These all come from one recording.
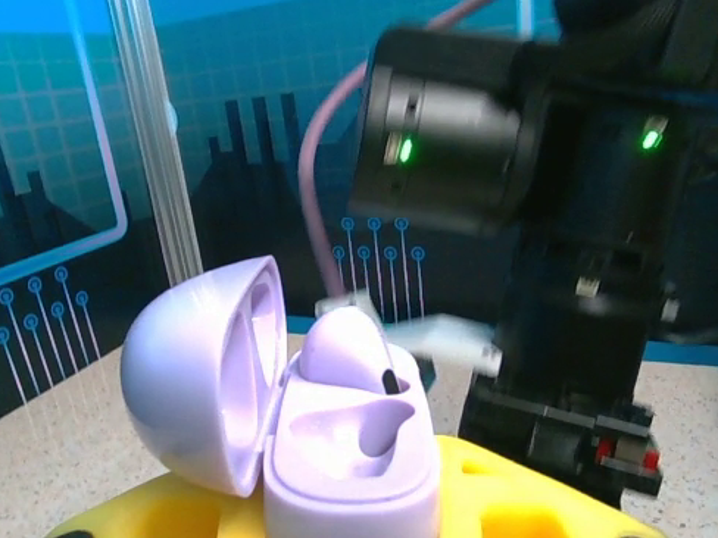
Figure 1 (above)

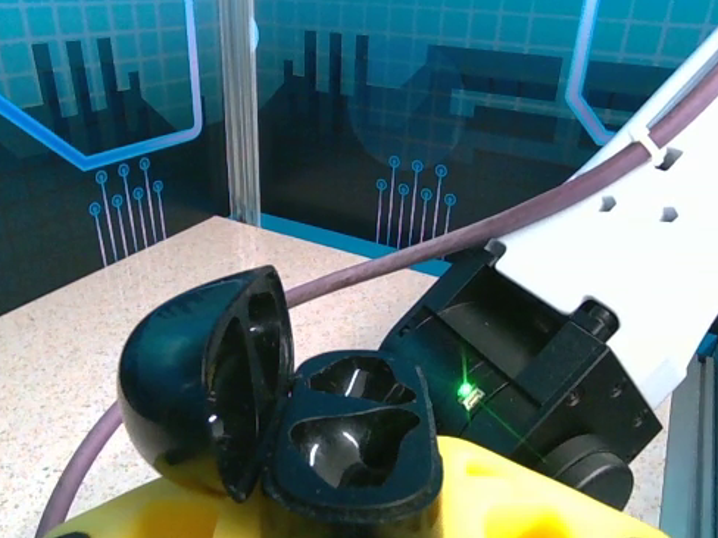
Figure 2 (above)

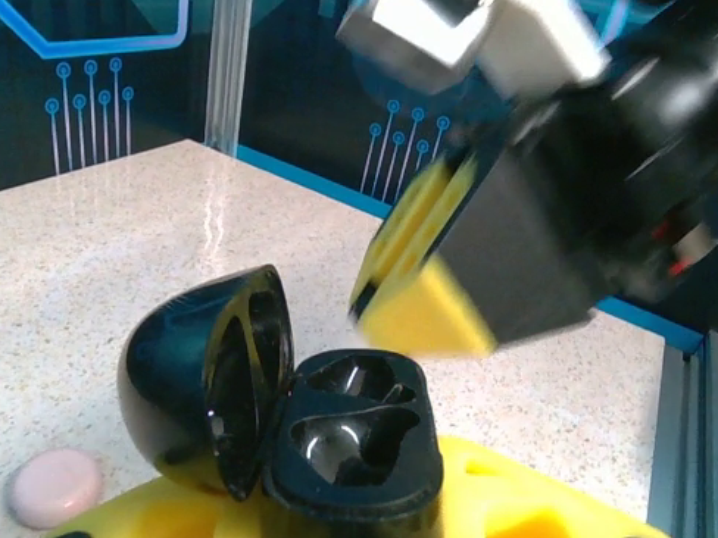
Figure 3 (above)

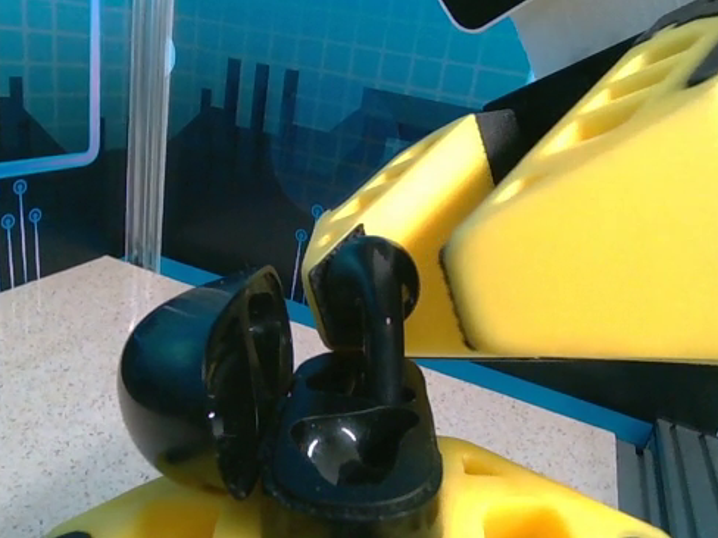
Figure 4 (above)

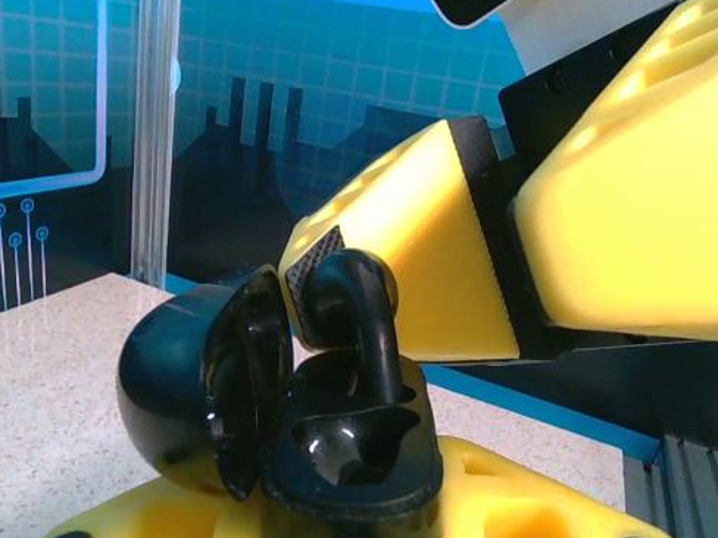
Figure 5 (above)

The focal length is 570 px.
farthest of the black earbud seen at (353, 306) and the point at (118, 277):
The point at (118, 277).
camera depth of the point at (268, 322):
8.9 centimetres.
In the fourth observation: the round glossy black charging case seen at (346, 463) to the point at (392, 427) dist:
0.9 centimetres.
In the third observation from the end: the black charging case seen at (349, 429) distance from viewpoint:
7.3 centimetres.
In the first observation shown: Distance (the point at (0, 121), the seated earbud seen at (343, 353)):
68.3 centimetres.
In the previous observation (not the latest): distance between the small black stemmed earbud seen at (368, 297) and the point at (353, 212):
3.8 centimetres.
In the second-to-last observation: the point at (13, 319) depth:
62.3 centimetres.
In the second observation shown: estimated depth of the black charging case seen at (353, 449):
7.8 centimetres.
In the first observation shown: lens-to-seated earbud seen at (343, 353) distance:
8.2 centimetres.
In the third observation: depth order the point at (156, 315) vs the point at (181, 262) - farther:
The point at (181, 262).
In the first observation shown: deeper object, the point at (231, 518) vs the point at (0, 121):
The point at (0, 121).
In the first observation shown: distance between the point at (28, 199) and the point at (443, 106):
61.2 centimetres.
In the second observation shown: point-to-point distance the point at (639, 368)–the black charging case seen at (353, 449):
12.3 centimetres.
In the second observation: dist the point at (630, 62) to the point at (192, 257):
61.5 centimetres.
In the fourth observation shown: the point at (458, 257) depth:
6.9 centimetres.
